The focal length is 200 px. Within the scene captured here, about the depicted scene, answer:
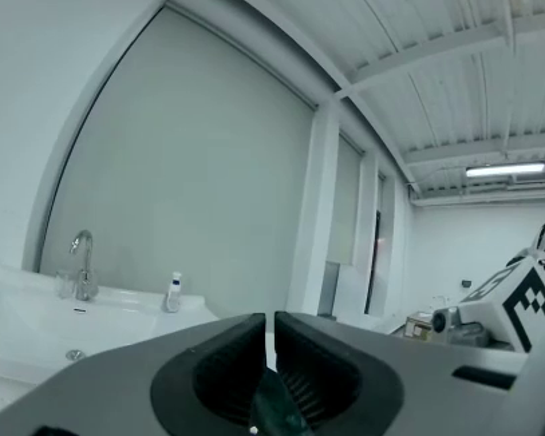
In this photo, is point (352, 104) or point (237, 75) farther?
point (352, 104)

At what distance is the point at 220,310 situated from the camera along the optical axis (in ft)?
3.733

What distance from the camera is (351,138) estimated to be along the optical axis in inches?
90.45

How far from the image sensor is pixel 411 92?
5.579ft

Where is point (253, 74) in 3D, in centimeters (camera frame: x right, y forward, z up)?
(-14.4, 137.6, 112.0)

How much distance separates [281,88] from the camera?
1.571m

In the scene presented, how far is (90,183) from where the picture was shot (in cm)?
72.9

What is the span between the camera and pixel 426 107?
1.819 m

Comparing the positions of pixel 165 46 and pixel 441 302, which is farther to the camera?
pixel 441 302

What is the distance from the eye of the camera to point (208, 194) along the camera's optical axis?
1.128 metres

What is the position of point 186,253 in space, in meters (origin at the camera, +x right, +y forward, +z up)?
(-0.462, 1.030, -0.191)

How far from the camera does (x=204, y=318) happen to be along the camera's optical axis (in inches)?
29.40

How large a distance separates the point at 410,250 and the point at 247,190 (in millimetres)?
3587

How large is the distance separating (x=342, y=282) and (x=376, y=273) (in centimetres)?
85.4

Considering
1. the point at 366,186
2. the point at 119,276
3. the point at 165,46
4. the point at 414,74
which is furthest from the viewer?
the point at 366,186

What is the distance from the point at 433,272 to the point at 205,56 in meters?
4.509

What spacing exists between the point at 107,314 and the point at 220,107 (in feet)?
4.113
